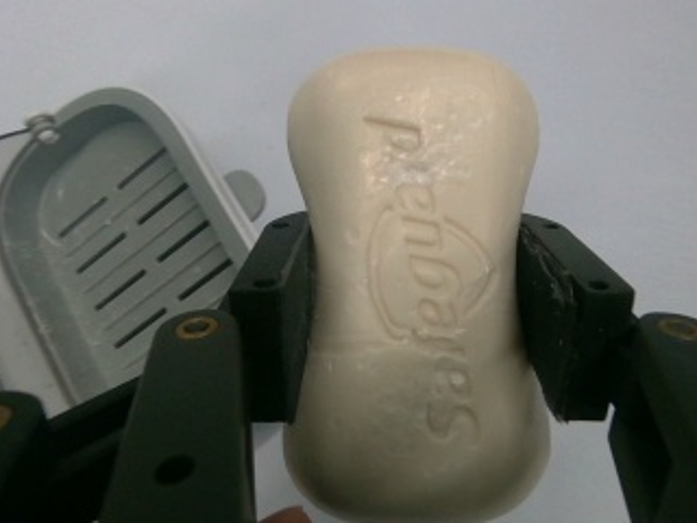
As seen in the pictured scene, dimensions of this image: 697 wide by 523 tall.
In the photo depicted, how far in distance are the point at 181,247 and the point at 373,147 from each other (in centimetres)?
11.2

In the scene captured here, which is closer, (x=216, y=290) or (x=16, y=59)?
(x=216, y=290)

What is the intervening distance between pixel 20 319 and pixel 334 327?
0.448ft

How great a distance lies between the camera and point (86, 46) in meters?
0.23

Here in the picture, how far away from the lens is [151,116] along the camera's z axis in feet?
0.53

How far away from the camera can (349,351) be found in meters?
0.08

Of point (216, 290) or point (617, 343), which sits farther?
point (216, 290)

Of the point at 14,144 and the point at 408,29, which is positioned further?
the point at 408,29

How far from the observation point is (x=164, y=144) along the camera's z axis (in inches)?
6.79

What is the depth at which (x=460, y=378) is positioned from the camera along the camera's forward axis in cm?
7.5

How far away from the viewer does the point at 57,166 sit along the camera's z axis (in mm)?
183

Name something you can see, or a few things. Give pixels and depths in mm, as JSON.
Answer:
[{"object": "open grey soap dish", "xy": [105, 238], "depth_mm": 178}, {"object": "cream soap bar", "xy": [419, 284], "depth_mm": 76}]

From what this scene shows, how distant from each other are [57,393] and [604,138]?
240mm

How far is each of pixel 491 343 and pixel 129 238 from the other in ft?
0.47

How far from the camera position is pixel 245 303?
73mm

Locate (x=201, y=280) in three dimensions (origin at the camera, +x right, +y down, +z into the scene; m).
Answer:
(-0.050, 0.006, 0.166)

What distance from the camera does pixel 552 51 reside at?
21.8 cm

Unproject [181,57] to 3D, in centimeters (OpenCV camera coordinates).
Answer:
(-7.7, -9.5, 22.6)
